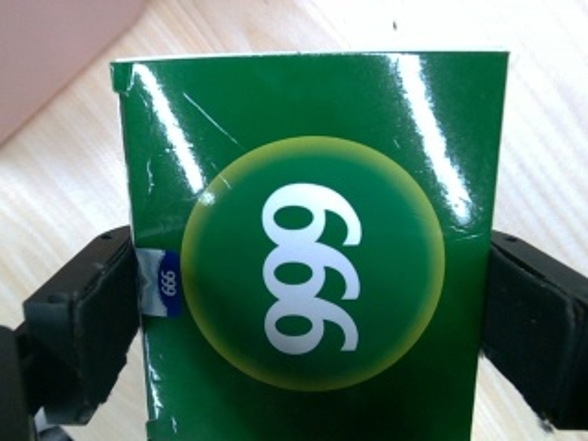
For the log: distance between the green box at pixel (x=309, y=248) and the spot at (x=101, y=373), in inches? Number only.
1.8
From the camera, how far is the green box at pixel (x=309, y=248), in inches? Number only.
3.2
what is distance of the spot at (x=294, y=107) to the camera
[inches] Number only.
3.0
